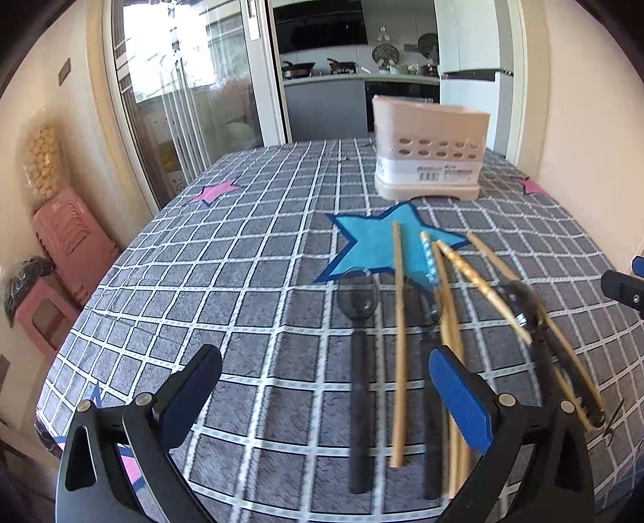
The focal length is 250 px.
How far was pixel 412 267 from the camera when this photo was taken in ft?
0.706

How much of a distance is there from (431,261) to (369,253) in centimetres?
6.0

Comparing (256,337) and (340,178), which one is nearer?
(256,337)

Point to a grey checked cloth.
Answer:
[201,282]

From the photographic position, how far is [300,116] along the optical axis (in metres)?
1.755

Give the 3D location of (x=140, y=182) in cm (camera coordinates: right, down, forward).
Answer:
(-79.2, -40.0, 79.3)

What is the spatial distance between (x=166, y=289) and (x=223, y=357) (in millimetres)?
124

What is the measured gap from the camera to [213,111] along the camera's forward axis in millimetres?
633

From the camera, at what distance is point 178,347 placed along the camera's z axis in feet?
0.577

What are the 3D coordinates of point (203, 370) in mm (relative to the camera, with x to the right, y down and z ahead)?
(-47, 37, 83)

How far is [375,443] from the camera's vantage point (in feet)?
0.385

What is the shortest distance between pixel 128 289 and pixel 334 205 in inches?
11.29

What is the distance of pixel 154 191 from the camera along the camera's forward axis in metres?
0.855

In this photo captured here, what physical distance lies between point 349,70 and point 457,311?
7.476 feet

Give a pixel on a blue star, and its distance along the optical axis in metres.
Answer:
(370,246), 0.244 metres

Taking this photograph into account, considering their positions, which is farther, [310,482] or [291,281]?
[291,281]

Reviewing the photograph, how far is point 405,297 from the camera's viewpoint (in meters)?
0.191

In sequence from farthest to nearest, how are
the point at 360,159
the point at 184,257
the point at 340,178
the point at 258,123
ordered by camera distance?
the point at 258,123, the point at 360,159, the point at 340,178, the point at 184,257

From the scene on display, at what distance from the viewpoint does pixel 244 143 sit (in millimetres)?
739

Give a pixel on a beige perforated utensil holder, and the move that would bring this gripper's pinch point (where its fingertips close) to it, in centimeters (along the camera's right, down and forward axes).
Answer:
[429,149], offset (12.8, -18.8, 12.6)
